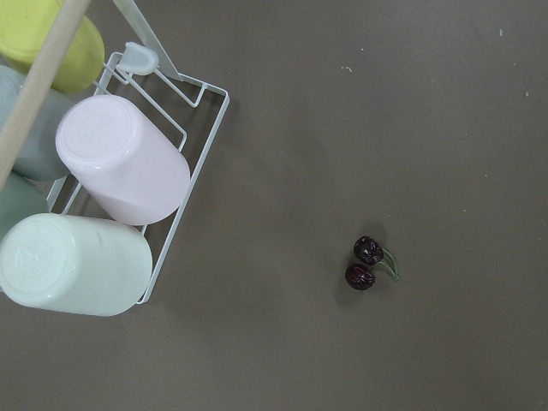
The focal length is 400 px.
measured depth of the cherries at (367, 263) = 0.37 metres
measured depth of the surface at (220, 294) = 0.39 metres
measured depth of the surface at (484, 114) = 0.40 metres
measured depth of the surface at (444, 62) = 0.41 metres
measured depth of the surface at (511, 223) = 0.39 metres
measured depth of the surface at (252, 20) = 0.43 metres
